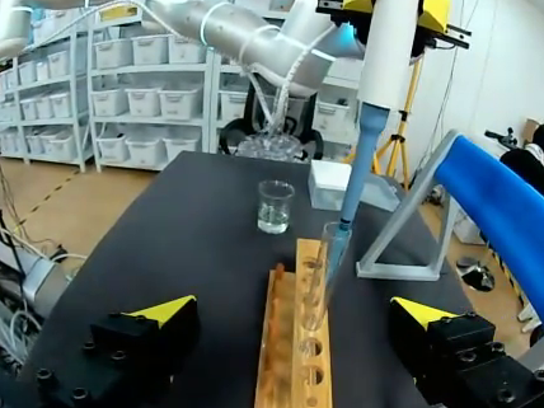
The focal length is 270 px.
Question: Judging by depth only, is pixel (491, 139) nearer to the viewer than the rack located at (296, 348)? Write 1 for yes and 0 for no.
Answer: 0

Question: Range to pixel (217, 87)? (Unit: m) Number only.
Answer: 1.76

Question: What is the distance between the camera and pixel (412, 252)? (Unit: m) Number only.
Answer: 0.48

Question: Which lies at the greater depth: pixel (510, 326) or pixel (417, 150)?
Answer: pixel (417, 150)

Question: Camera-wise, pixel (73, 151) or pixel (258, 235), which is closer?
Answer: pixel (258, 235)

